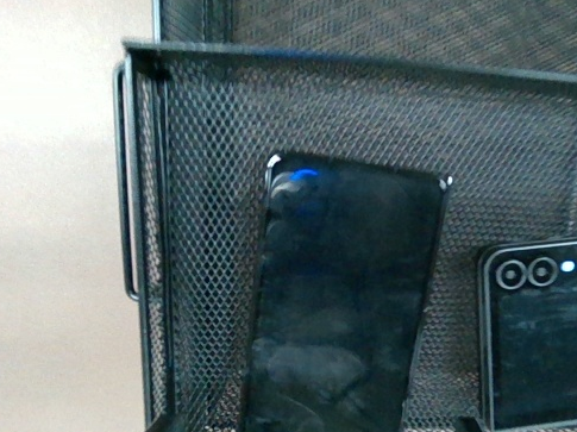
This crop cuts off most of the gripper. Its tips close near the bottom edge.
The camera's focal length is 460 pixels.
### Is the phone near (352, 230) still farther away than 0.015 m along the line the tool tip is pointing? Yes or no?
yes

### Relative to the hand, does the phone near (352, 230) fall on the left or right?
right

